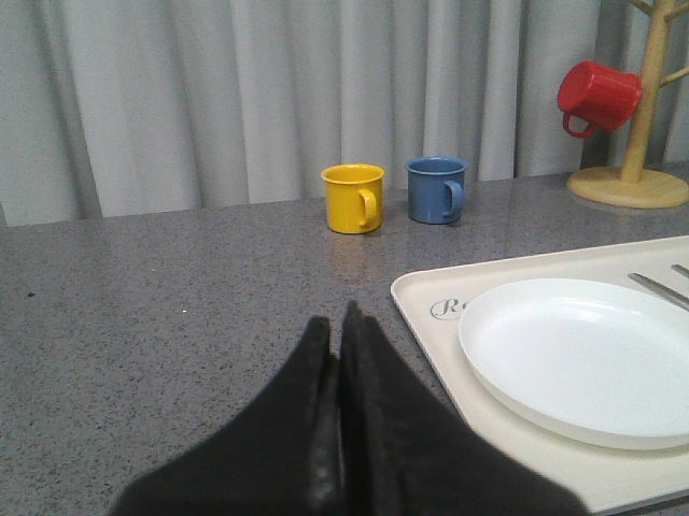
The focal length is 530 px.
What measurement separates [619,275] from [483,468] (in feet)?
1.684

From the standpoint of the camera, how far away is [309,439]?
0.228 feet

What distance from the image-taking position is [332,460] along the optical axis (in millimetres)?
76

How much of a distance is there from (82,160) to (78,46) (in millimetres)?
151

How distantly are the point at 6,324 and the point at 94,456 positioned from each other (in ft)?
0.718

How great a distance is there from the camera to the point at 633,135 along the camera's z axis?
27.97 inches

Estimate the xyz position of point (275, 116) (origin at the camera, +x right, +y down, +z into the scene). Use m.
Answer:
(-0.097, -0.162, 0.726)

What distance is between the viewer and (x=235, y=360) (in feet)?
1.357

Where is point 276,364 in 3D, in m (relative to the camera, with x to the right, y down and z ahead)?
(-0.053, 0.100, 0.406)

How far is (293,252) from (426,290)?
173 mm

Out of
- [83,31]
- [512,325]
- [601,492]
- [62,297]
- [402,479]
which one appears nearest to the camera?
[402,479]

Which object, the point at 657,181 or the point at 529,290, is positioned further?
the point at 657,181

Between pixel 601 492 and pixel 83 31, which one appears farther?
pixel 83 31

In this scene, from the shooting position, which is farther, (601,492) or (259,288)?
(259,288)

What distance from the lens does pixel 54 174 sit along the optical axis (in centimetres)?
69.6

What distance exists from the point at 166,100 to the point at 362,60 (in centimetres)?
26.3

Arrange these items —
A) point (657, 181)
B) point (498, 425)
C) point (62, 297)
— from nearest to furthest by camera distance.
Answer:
point (498, 425) < point (62, 297) < point (657, 181)

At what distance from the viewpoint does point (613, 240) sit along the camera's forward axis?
59.6 centimetres

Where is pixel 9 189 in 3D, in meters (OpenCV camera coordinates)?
(-0.435, -0.058, 0.689)

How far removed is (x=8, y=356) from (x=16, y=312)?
7.9 cm

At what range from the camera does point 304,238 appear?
63.8cm

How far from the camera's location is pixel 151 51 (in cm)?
66.1

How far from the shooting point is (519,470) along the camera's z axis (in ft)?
0.208
